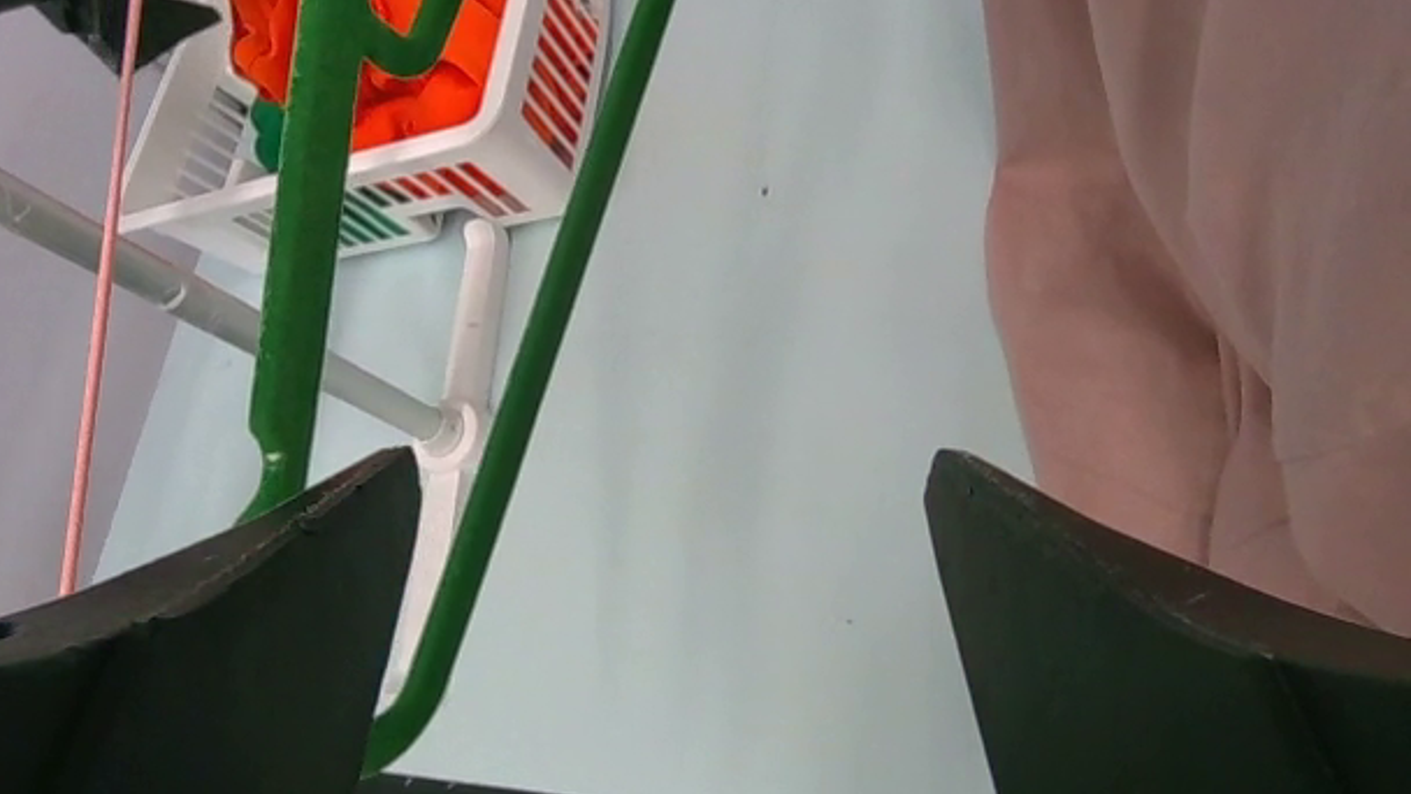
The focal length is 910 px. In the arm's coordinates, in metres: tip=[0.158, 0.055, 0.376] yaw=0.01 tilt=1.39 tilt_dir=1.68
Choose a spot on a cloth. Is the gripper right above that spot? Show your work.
Cloth: at (1217, 400)
Spot straight below the gripper: (1029, 702)
Offset right in the picture ≈ 0.112 m
Offset up in the picture ≈ 0.128 m
Picture right, in the arm's axes = (cos(yaw), sin(yaw)) = (cos(0.01), sin(0.01)) = (1.000, 0.010)
Picture up, in the arm's axes = (-sin(yaw), cos(yaw)) = (-0.010, 1.000)
Move = offset right × picture right + offset up × picture up = 0.112 × (1.000, 0.010) + 0.128 × (-0.010, 1.000) = (0.111, 0.129) m
Goal = tip + move = (0.158, 0.055) + (0.111, 0.129) = (0.269, 0.184) m
Distance to move = √(0.111² + 0.129²) = 0.170 m
Lined up (within 0.02 m)? 0.170 ≥ 0.02, so no
